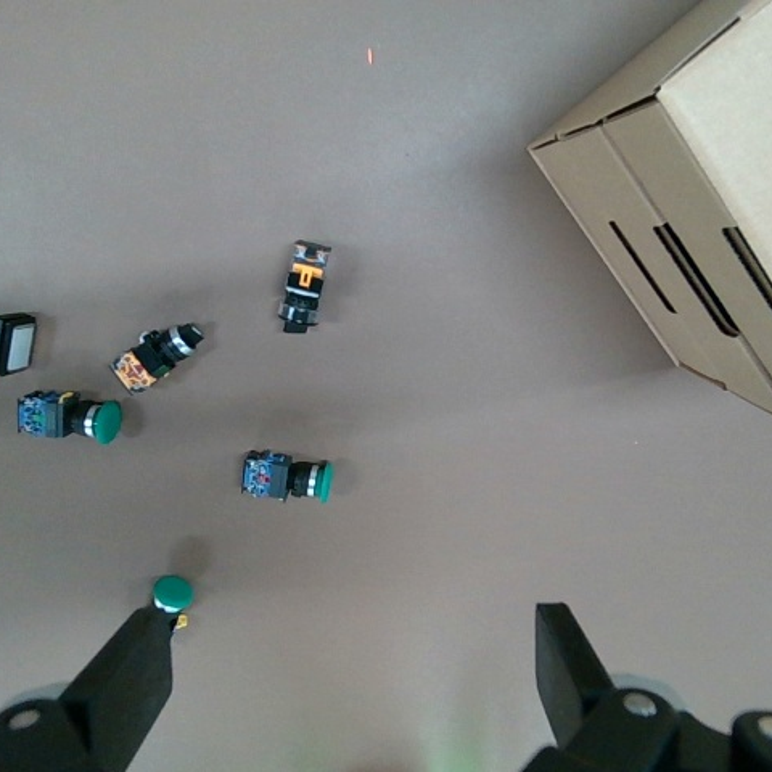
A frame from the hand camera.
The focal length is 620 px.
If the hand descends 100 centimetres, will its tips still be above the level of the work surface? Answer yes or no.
No

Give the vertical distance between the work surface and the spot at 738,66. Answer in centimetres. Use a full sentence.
Relative to the work surface, the height of the spot at 738,66 is 25.1 centimetres.

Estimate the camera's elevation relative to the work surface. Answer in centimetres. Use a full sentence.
The camera is 54.6 centimetres above the work surface.

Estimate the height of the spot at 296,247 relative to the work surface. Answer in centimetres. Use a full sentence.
Measured up from the work surface, the spot at 296,247 is at 2.3 centimetres.

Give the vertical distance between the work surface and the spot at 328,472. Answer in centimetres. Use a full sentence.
The spot at 328,472 is 2.0 centimetres above the work surface.

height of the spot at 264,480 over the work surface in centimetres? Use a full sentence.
Relative to the work surface, the height of the spot at 264,480 is 2.8 centimetres.

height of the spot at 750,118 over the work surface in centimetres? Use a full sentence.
The spot at 750,118 is 25.2 centimetres above the work surface.

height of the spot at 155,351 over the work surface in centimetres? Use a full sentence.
Relative to the work surface, the height of the spot at 155,351 is 2.6 centimetres.

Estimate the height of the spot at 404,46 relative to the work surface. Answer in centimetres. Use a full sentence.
Relative to the work surface, the height of the spot at 404,46 is 0.0 centimetres.

